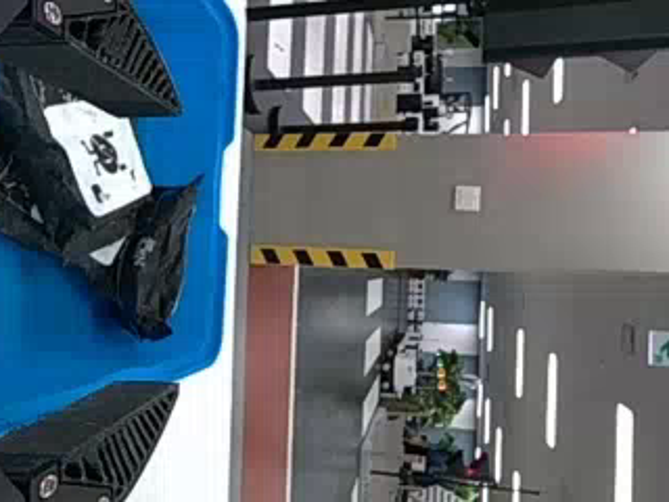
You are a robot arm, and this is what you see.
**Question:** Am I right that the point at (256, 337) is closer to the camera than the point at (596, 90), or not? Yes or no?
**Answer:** Yes

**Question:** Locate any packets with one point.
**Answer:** (101, 166)

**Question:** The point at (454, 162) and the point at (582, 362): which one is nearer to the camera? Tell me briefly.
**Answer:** The point at (454, 162) is nearer the lens.

